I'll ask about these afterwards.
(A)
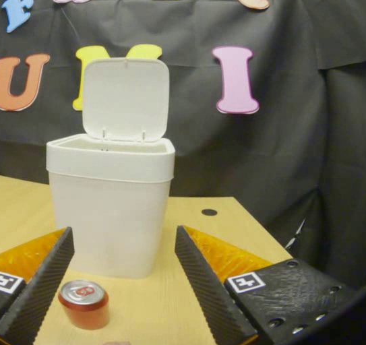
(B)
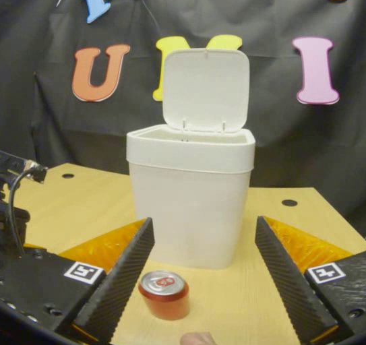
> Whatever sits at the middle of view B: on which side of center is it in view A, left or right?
left
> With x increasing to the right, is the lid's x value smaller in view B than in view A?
no
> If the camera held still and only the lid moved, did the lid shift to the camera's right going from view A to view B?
yes
